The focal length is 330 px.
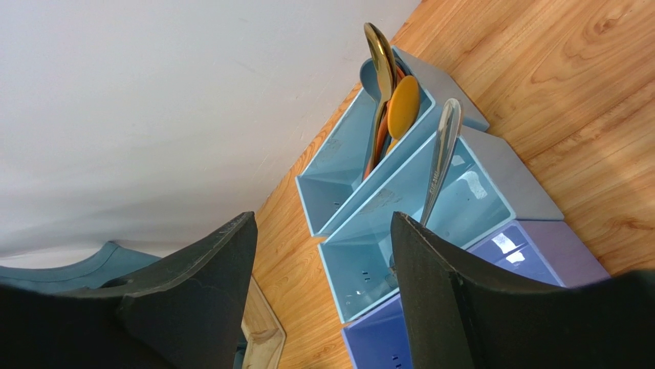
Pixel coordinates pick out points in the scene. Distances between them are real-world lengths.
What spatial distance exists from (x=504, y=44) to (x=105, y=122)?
0.40 m

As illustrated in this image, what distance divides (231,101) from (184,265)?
1.053ft

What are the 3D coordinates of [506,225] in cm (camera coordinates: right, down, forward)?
(9.8, 2.2, 17.4)

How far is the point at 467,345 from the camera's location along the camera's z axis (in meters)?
0.07

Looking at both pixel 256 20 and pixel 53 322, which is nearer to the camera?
pixel 53 322

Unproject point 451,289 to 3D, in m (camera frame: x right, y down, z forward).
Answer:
(0.030, 0.025, 0.077)

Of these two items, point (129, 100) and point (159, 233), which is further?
point (159, 233)

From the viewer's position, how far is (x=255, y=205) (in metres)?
0.59

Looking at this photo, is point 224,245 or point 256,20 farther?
point 256,20

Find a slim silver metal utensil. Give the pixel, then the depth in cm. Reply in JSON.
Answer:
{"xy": [440, 154], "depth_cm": 20.9}

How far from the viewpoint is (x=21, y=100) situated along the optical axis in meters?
0.31

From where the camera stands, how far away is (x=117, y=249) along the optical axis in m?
0.55

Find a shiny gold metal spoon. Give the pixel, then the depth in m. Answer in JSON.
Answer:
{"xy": [386, 84], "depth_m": 0.228}

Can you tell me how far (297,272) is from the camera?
0.48 meters

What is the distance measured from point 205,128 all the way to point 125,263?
313mm

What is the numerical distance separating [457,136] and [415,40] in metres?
0.18

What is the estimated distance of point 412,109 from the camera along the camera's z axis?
22.8cm

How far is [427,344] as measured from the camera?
0.10 m

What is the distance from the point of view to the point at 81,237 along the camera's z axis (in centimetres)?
53.3

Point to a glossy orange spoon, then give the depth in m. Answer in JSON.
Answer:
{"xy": [402, 103], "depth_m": 0.221}
